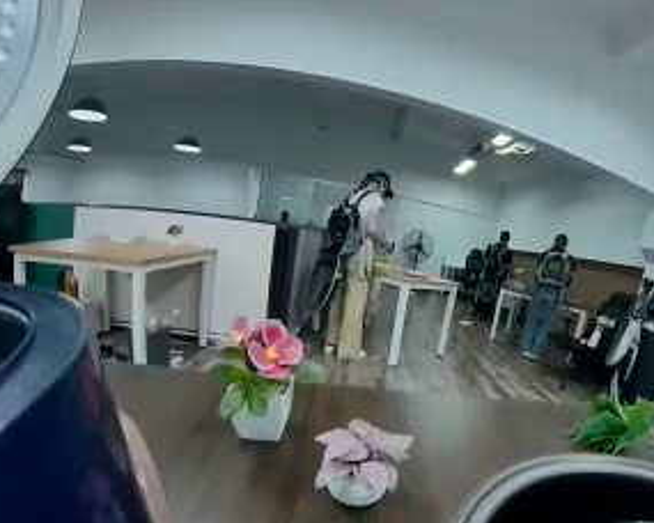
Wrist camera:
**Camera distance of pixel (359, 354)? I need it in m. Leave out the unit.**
2.89

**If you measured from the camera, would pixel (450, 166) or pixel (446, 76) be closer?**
pixel (446, 76)

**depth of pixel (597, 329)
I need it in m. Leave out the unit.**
2.58

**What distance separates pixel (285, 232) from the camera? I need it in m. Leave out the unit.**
2.85

